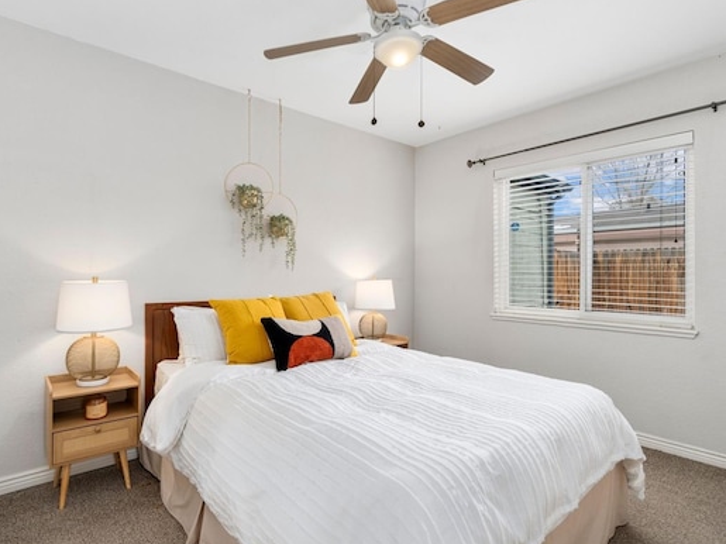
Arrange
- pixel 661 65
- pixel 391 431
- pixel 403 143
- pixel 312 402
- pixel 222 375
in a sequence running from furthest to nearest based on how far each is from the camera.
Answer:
pixel 403 143 → pixel 661 65 → pixel 222 375 → pixel 312 402 → pixel 391 431

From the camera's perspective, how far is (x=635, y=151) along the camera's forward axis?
321cm

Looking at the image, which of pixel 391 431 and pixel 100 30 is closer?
pixel 391 431

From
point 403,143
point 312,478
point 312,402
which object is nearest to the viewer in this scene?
point 312,478

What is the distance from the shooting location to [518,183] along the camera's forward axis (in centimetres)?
396

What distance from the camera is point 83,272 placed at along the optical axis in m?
2.43

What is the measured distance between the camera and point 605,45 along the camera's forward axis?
2.71 m

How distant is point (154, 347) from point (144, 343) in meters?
0.07

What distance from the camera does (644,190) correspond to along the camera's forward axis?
326 centimetres

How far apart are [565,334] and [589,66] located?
79.8 inches

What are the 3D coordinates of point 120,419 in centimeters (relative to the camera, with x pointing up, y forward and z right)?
(-83, 221, -137)

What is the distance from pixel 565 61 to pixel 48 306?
3658mm

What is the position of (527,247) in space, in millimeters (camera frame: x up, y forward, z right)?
(227, 3931, 1504)

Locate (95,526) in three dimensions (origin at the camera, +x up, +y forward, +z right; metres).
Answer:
(-1.25, 1.92, -1.32)

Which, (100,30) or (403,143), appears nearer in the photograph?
(100,30)

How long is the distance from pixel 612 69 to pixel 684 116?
0.58 m

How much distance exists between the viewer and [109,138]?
2.55 m

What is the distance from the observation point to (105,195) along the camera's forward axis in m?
2.52

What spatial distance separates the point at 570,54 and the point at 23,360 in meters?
3.87

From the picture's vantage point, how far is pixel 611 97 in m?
3.31

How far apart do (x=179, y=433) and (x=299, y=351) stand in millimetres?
767

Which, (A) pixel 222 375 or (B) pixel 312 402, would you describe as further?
(A) pixel 222 375

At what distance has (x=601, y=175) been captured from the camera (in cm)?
347
